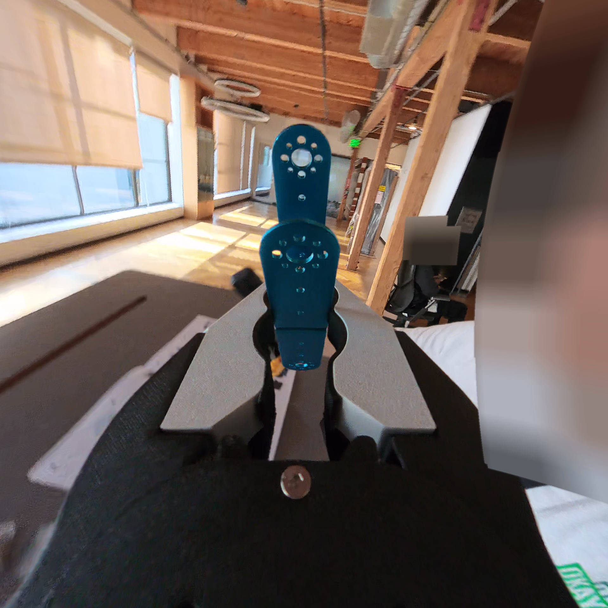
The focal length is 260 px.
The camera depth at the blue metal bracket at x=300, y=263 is 9.4cm.
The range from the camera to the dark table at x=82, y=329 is 55.2cm.
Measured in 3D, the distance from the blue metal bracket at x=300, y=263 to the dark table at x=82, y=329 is 66.5cm.
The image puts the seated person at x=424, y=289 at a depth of 269.1cm.
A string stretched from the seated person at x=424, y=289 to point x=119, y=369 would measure 275.4cm.
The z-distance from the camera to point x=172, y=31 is 450.0cm.
